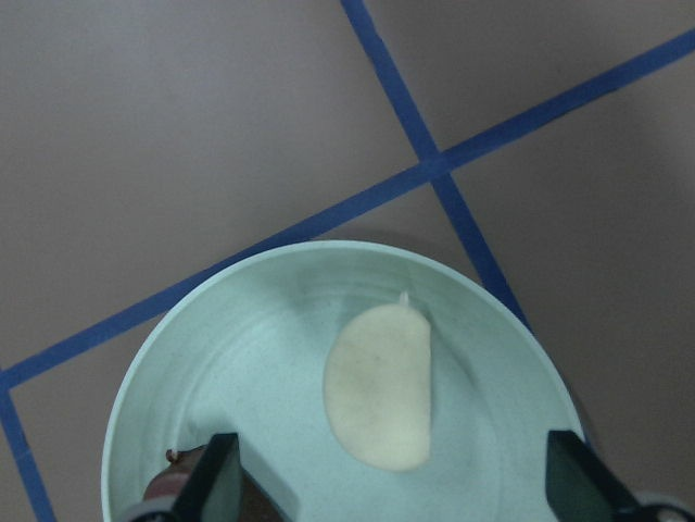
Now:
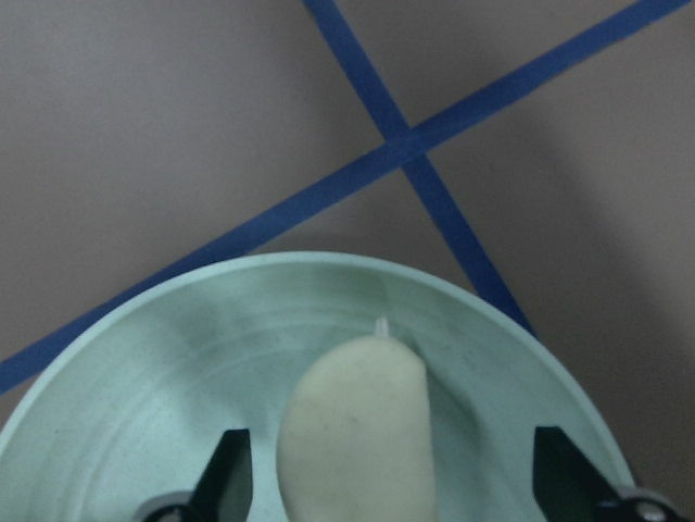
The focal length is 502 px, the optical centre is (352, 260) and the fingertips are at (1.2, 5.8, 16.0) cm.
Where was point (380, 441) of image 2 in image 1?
[395, 376]
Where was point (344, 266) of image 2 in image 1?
[380, 254]
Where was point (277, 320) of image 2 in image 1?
[329, 289]
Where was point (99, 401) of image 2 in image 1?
[202, 336]
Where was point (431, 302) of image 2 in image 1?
[443, 285]
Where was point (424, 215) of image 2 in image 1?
[445, 219]
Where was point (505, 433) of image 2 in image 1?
[493, 387]
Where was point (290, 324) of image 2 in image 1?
[339, 293]
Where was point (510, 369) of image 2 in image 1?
[498, 338]
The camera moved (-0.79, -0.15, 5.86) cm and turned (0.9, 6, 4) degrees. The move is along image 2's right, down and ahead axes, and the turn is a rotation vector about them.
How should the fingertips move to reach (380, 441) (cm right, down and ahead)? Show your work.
In image 1: (395, 376)
Lens distortion: small
Without the rotation = (395, 376) rotated by (-0.9, -6, -4) degrees = (351, 382)
Disparity in y = 382 - 441 = -59 px
Pixels from centre = 382 - 260 = 122 px
Depth = (focal length * move down - pixels from centre * move ahead) / disparity = (502 * (-0.15) - 122 * 5.86) / (-59) = (-75.3 - 714.92) / (-59) = -790.22 / (-59) = 13.4 cm
Right of the camera = (x - centre x) * depth / focal length = (380 - 352) * 13.4 / 502 = 0.7 cm
Down from the camera = (y - centre y) * depth / focal length = (441 - 260) * 13.4 / 502 = 4.8 cm
From the fingertips = (right, down, depth) - fingertips = (0.7, 4.8, 13.4) - (1.2, 5.8, 16.0) = (-0.5, -1.0, -2.6) cm
Would closing now pinch that exact spot? maybe
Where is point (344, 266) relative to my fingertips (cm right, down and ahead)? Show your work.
In image 1: (380, 254)
Lens distortion: small
Without the rotation = (380, 254) rotated by (-0.9, -6, -4) degrees = (327, 262)
Disparity in x = 327 - 344 = -17 px
Pixels from centre = 327 - 352 = -25 px
Depth = (focal length * move right - pixels from centre * move ahead) / disparity = (502 * (-0.79) - (-25) * 5.86) / (-17) = (-396.58 - (-146.5)) / (-17) = -250.08 / (-17) = 14.7 cm
Right of the camera = (x - centre x) * depth / focal length = (344 - 352) * 14.7 / 502 = -0.2 cm
Down from the camera = (y - centre y) * depth / focal length = (266 - 260) * 14.7 / 502 = 0.2 cm
From the fingertips = (right, down, depth) - fingertips = (-0.2, 0.2, 14.7) - (1.2, 5.8, 16.0) = (-1.4, -5.6, -1.3) cm
Would closing now pinch that exact spot? no
